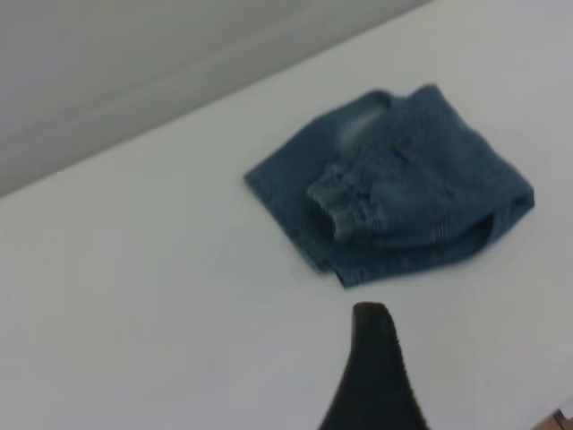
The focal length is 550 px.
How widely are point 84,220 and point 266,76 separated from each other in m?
0.347

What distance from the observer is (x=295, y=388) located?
566mm

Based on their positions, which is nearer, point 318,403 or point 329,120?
point 318,403

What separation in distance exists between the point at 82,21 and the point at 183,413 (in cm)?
46.0

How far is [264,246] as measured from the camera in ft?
2.162

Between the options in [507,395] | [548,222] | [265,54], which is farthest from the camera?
[265,54]

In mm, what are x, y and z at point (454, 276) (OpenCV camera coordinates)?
(184, 63, 626)

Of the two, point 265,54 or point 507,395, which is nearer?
point 507,395

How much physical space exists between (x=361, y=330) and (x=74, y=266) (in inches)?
24.30

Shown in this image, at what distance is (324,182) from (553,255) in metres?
0.275

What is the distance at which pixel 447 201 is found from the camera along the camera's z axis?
0.607 meters

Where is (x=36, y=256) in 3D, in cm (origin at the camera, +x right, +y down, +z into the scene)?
(-31.2, 4.3, 67.4)

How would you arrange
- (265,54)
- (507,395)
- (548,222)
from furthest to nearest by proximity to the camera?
(265,54), (548,222), (507,395)

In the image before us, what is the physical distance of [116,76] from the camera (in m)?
0.724

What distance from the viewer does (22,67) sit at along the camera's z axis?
0.654 metres

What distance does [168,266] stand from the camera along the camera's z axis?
0.652 meters

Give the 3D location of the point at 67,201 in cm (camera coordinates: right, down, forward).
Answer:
(-29.2, -2.6, 71.7)

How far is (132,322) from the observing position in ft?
2.024

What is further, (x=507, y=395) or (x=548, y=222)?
(x=548, y=222)

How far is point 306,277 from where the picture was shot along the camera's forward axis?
2.081 ft

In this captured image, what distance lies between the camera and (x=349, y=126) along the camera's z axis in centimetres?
71.5

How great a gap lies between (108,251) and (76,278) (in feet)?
0.156

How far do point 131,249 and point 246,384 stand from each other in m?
0.224
